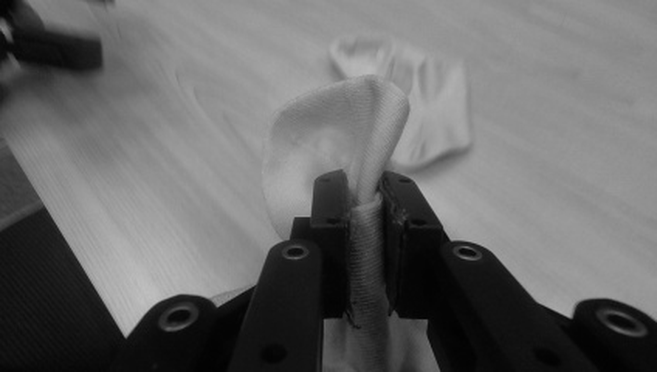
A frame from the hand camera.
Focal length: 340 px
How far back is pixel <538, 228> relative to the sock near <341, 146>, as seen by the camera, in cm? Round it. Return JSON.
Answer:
{"answer_cm": 9}
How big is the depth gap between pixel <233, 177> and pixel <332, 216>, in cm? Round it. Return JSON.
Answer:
{"answer_cm": 14}
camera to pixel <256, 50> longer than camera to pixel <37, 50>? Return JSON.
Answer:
{"answer": true}
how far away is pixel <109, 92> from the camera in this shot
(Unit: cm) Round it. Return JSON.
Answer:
{"answer_cm": 27}
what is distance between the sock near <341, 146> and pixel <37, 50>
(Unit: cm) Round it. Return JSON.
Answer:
{"answer_cm": 20}
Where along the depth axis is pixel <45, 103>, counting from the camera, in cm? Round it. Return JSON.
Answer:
{"answer_cm": 26}
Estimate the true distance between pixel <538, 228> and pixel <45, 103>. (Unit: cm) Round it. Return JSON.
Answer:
{"answer_cm": 36}
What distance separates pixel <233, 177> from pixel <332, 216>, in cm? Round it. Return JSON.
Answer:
{"answer_cm": 16}
